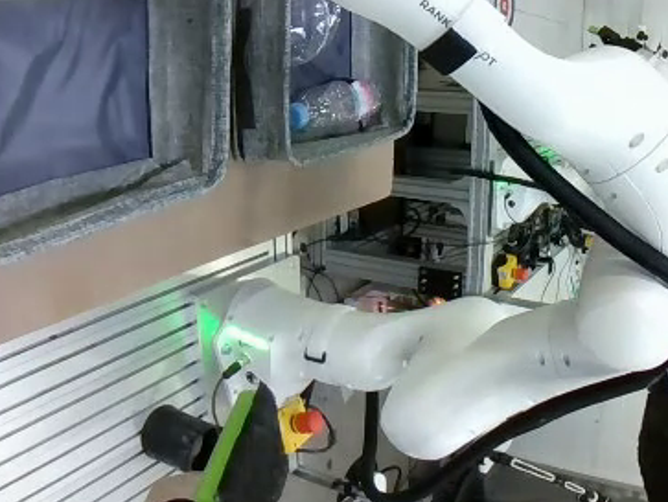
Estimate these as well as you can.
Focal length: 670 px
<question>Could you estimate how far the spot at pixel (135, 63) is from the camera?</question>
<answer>23.5 inches</answer>
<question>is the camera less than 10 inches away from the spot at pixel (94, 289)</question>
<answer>no</answer>
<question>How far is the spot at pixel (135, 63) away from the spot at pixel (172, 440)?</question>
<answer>20.1 inches</answer>
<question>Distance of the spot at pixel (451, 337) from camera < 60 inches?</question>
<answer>yes</answer>
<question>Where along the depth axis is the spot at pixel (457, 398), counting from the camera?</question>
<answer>28.9 inches</answer>
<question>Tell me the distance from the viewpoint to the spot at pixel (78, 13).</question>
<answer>20.8 inches</answer>
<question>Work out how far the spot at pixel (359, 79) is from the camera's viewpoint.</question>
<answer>33.7 inches</answer>
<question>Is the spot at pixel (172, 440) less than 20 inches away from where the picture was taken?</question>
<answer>no</answer>
